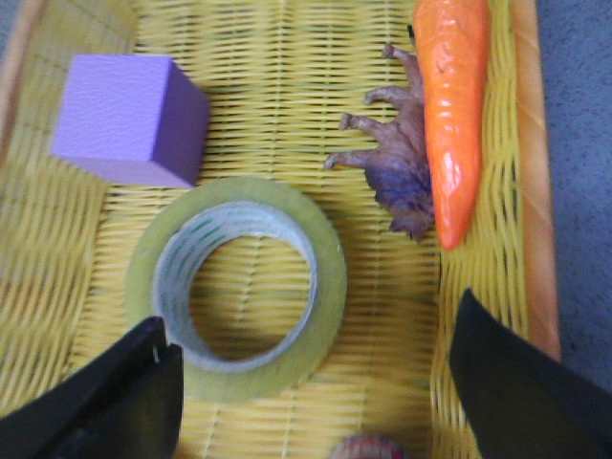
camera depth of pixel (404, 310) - 26.9cm.
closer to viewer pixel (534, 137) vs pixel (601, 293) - Pixel (534, 137).
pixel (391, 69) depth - 31.1cm.
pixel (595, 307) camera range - 26.6cm.
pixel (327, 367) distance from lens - 26.2cm.
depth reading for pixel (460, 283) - 25.2cm.
